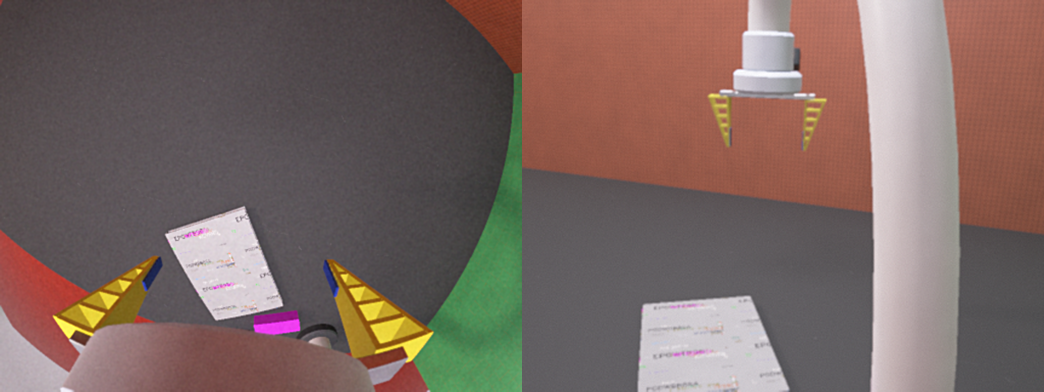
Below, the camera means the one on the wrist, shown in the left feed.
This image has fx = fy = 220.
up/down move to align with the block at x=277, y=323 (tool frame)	Down 0.257 meters
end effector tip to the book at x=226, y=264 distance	0.230 meters
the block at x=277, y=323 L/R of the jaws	Right
